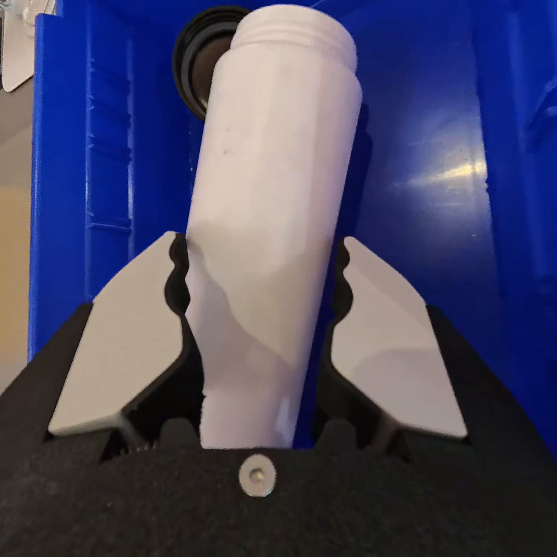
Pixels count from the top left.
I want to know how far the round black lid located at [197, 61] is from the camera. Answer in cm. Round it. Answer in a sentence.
The round black lid located at [197, 61] sits 18 centimeters from the camera.
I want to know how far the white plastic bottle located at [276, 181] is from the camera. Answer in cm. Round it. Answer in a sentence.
The white plastic bottle located at [276, 181] sits 12 centimeters from the camera.
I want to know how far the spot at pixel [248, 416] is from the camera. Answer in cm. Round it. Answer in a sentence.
The spot at pixel [248, 416] sits 14 centimeters from the camera.
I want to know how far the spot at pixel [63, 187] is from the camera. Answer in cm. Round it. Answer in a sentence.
The spot at pixel [63, 187] sits 16 centimeters from the camera.
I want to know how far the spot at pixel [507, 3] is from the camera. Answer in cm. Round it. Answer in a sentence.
The spot at pixel [507, 3] sits 10 centimeters from the camera.
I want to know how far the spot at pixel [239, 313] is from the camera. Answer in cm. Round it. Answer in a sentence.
The spot at pixel [239, 313] sits 13 centimeters from the camera.
